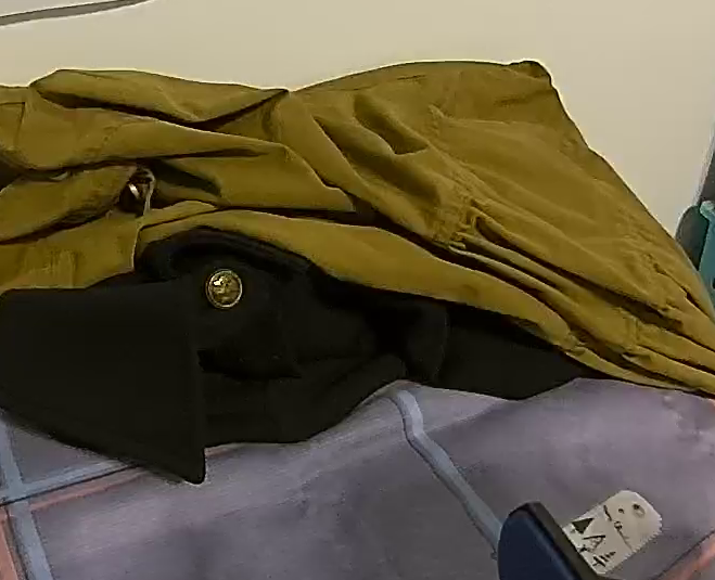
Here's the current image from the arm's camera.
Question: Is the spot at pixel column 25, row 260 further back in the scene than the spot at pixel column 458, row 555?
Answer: Yes.

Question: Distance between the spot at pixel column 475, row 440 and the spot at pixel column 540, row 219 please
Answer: It's about 0.12 meters.

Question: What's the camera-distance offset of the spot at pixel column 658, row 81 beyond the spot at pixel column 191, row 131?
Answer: Something like 0.33 meters.

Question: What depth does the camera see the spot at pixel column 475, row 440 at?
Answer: The spot at pixel column 475, row 440 sits about 0.29 meters away.

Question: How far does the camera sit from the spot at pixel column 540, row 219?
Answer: 0.35 meters.

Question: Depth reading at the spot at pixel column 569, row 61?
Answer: Depth: 0.56 meters.

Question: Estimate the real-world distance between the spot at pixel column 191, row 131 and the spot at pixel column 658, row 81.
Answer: About 0.53 meters apart.

